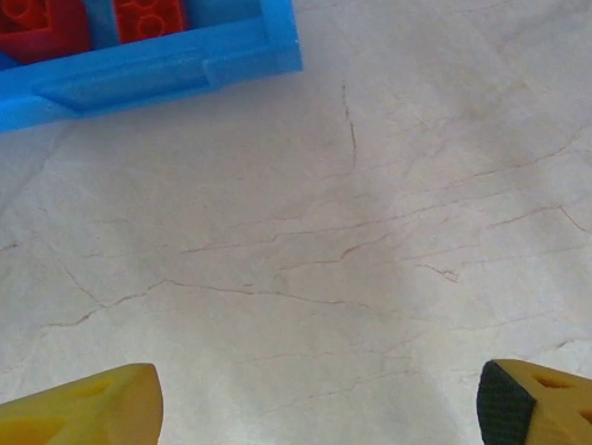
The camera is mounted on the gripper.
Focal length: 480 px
[INFO] the red lego at column 32, row 16 alignment move from the gripper axis: Left: 12.9 cm, then up: 5.6 cm.
[INFO] left or right from the fingertips to the blue tray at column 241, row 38: Left.
[INFO] the blue tray vert. offset from the tool axis, wrist cam: Up: 4.9 cm.
[INFO] the red lego at column 32, row 16 ahead of fingertips along the tool axis: 16.1 cm.
[INFO] gripper approach offset of the blue tray: 13.8 cm.
